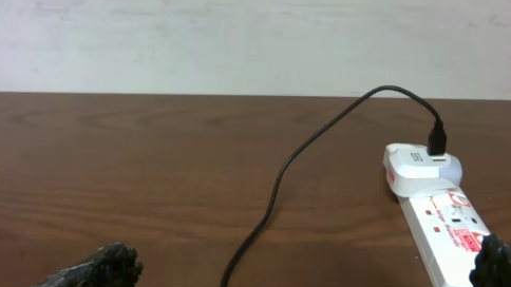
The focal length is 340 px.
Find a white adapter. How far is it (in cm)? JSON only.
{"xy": [449, 229], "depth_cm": 29.1}
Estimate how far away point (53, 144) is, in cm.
47.1
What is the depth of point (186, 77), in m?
0.602
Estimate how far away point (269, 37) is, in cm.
56.7
